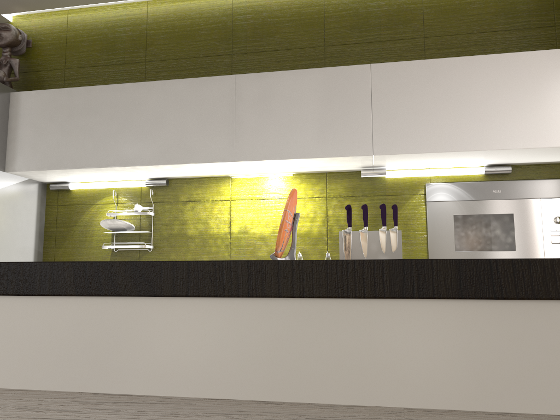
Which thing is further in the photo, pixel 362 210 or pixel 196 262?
pixel 362 210

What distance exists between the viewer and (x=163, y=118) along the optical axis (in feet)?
7.84

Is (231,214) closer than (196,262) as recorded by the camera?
No

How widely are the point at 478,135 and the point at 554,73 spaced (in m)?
0.41

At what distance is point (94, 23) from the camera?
292 centimetres

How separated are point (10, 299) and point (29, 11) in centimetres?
275

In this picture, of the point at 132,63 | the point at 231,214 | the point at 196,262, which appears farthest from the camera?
the point at 132,63

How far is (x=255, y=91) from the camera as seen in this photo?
2318 millimetres

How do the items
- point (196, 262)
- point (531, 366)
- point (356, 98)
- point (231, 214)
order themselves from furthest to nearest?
point (231, 214), point (356, 98), point (196, 262), point (531, 366)

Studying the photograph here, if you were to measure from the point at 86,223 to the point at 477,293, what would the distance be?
2.53m

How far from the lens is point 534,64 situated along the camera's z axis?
2094mm

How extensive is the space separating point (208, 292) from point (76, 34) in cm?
276

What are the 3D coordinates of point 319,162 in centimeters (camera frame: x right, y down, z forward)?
(19, -23, 232)

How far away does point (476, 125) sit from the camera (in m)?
2.11

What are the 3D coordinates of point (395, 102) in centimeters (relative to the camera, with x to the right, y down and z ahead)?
(52, -48, 219)

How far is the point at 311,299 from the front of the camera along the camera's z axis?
68cm

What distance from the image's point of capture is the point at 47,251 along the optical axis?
279cm

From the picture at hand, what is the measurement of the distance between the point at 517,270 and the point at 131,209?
2.39 meters

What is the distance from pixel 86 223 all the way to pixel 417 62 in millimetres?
1967

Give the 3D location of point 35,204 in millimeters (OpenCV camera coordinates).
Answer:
(-1383, -33, 2747)

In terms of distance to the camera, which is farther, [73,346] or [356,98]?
[356,98]

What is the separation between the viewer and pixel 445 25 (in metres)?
2.52

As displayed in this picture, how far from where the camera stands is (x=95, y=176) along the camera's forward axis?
8.70ft
